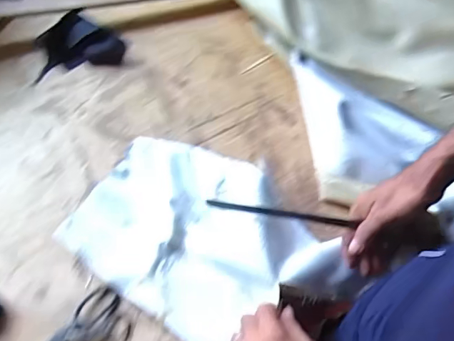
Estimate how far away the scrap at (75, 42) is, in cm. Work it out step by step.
Opposite edges: (39, 73), (125, 54)
Physical size ≈ 15.6 cm
Apparent size = √((125 - 39)² + (73 - 54)²) = 88 px
Focal length ≈ 410 px
Distance = focal length · physical size / apparent size = 410 · 15.6 / 88 = 72.7 cm
